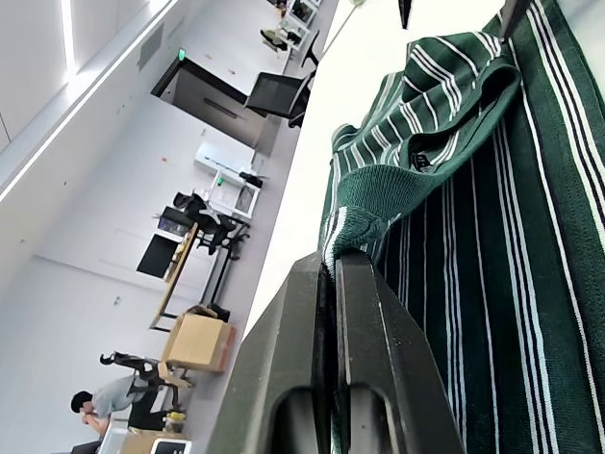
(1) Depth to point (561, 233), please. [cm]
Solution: about 11.5 centimeters
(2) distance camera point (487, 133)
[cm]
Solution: about 16.1 centimeters
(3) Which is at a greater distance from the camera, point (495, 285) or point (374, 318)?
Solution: point (495, 285)
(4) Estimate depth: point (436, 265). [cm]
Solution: about 16.5 centimeters
